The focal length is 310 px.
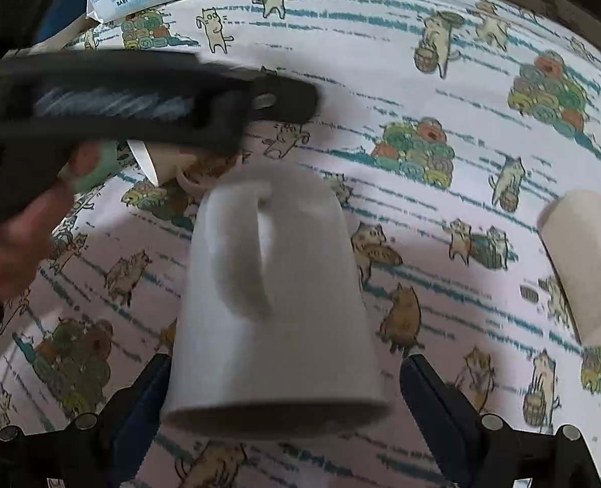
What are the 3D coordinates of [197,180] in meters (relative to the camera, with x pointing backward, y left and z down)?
(-0.254, 0.088, -0.056)

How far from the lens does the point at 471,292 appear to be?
0.588 feet

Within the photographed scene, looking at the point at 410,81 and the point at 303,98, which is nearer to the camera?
the point at 303,98

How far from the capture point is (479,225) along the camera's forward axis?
0.22 m

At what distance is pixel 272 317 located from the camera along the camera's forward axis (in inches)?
3.46

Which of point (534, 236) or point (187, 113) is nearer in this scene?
point (187, 113)

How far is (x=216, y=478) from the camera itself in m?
0.11

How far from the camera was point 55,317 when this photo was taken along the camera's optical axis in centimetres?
16.7

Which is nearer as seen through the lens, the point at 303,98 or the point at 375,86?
the point at 303,98

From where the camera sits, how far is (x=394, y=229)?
215 mm

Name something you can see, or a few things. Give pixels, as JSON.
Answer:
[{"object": "white cup", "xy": [275, 305]}]

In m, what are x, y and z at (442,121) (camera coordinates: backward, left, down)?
(-0.224, -0.117, -0.103)

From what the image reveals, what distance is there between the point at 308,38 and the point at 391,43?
68 millimetres

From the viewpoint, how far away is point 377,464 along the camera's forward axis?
11.7cm

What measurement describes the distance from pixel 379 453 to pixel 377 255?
12.2 centimetres

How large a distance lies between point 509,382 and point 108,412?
0.638 feet

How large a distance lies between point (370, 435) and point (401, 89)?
242 mm

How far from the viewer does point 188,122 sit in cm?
6.3
